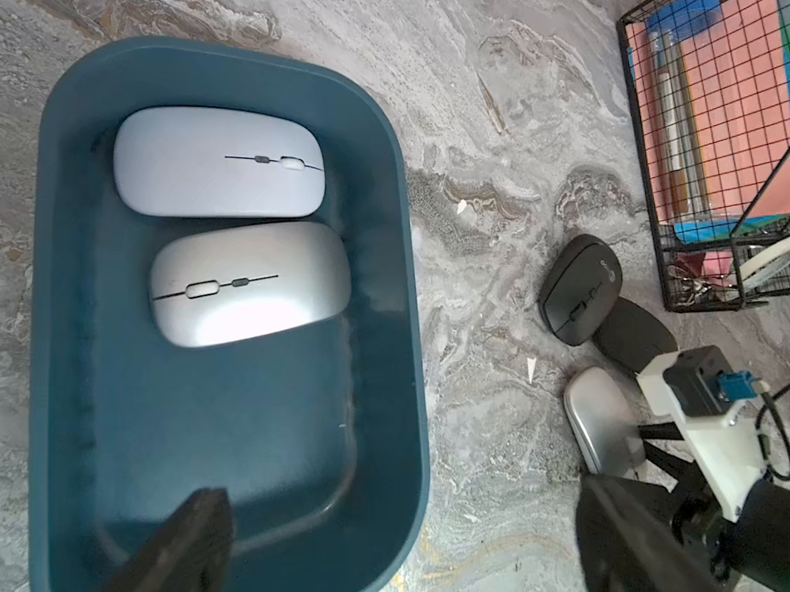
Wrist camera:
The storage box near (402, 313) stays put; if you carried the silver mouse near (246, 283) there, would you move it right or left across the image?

right

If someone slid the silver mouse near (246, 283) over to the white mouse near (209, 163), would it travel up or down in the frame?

up

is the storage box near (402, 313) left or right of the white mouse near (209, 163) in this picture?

right

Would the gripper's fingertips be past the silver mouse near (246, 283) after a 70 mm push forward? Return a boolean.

false

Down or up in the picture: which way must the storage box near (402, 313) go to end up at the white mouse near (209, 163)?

up

